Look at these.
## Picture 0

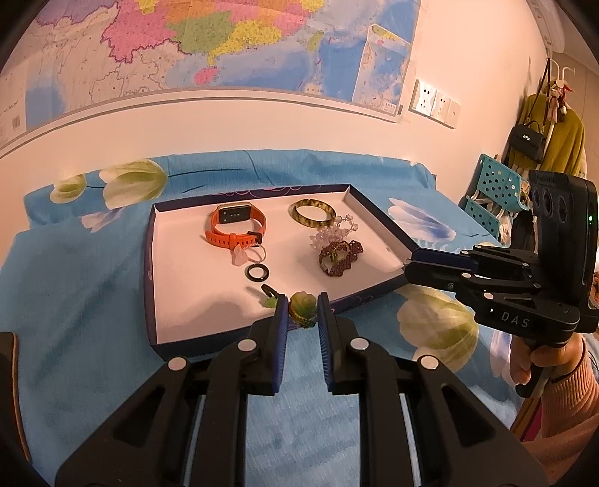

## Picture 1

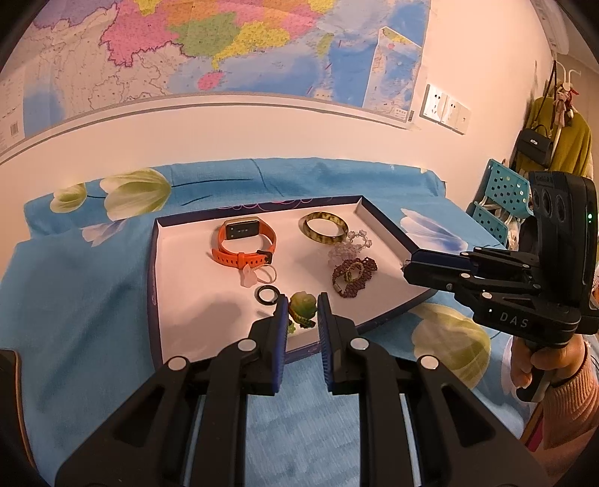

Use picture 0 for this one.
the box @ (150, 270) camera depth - 17.5 cm
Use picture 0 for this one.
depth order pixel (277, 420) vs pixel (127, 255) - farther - pixel (127, 255)
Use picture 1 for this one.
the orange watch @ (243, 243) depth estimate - 26.1 cm
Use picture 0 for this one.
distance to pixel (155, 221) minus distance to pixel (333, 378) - 16.8 cm
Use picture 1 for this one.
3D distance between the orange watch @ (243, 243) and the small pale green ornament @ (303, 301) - 15.9 cm
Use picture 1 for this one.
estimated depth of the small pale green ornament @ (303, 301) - 12.0 cm
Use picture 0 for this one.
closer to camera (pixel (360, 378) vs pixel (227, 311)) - pixel (360, 378)
